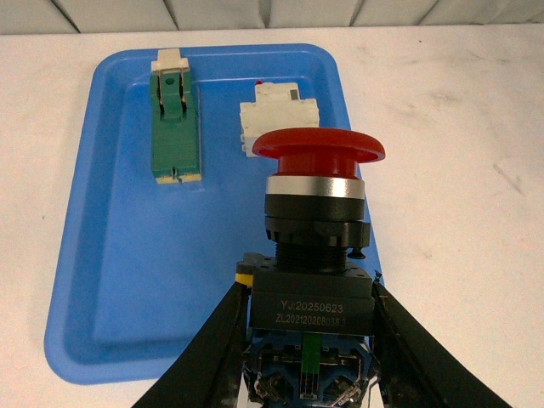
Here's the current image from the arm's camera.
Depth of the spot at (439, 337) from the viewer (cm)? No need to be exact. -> Approximately 29 centimeters
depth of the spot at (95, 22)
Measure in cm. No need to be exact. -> Approximately 40 centimeters
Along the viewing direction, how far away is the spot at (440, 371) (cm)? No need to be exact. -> Approximately 7 centimeters
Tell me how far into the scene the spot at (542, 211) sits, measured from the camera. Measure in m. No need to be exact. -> Approximately 0.34 meters
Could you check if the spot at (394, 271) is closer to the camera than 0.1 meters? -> Nope
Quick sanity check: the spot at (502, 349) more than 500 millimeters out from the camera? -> Nope
